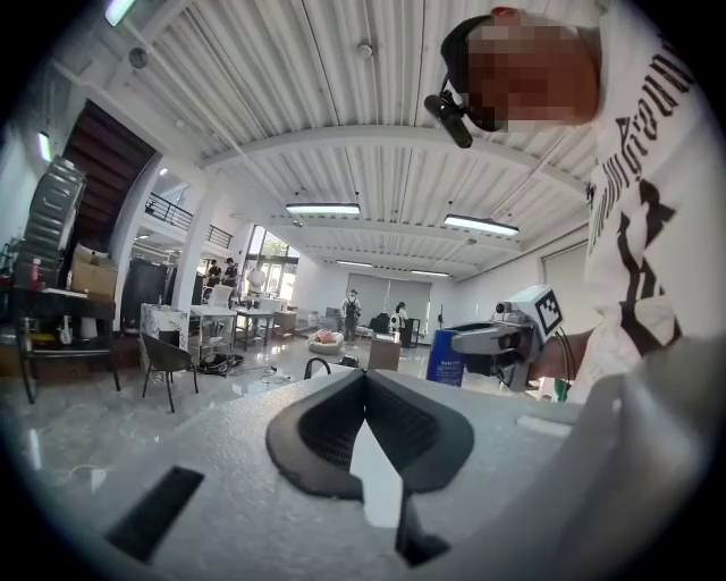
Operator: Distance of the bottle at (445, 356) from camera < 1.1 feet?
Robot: Yes.
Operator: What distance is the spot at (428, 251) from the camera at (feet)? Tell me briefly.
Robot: In this image, the depth of the spot at (428, 251) is roughly 14.6 feet.
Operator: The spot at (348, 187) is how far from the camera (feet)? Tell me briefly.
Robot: In camera coordinates, the spot at (348, 187) has a depth of 7.8 feet.
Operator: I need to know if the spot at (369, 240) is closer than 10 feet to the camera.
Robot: No.
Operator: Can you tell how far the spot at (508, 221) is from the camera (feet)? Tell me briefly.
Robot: Relative to the camera, the spot at (508, 221) sits at a depth of 7.8 feet.
